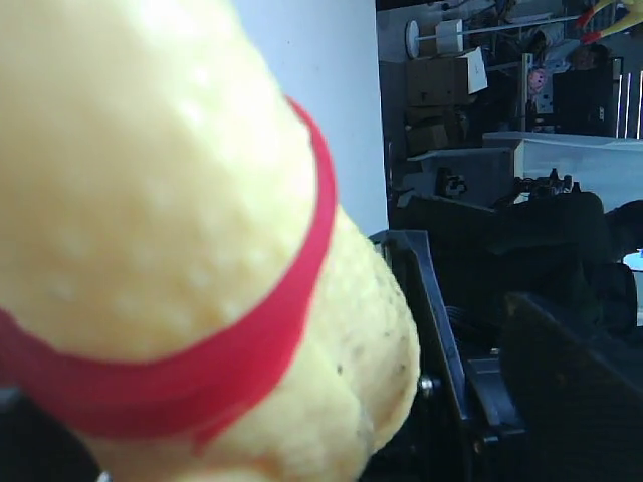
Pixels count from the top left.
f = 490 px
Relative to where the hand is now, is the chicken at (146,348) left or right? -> Left
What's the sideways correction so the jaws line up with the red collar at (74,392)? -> Left by 37 millimeters
